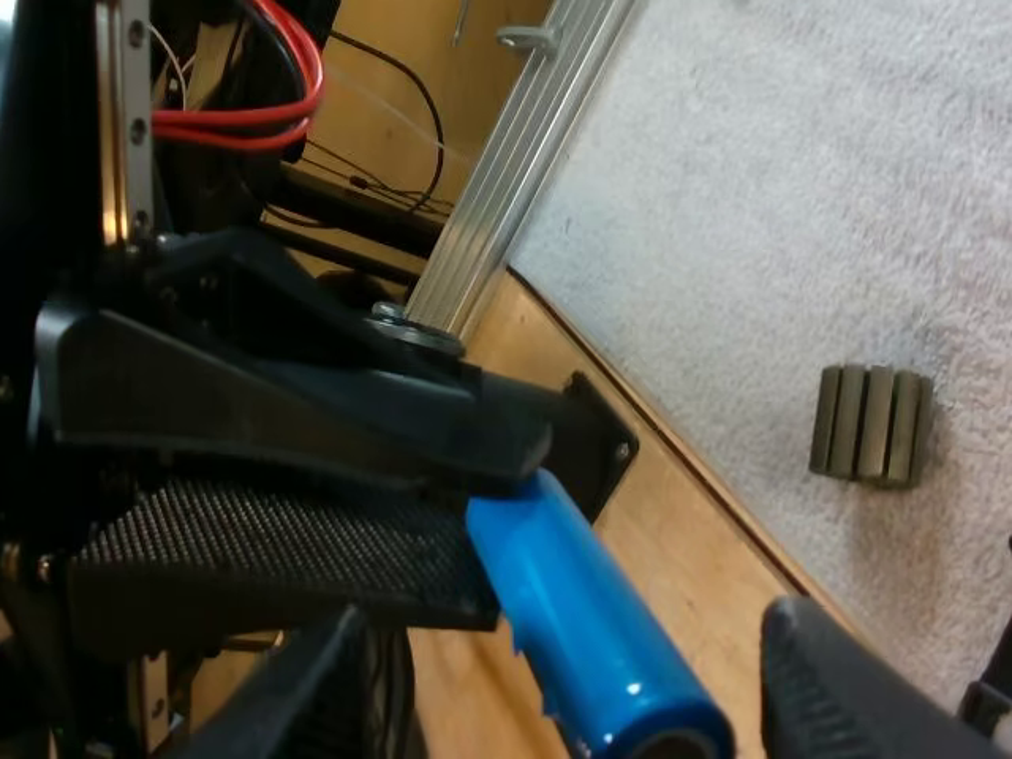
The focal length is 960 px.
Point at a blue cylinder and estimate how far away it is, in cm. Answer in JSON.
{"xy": [620, 688], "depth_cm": 11.1}
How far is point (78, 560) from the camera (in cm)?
16.4
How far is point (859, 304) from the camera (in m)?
0.409
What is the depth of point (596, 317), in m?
0.560
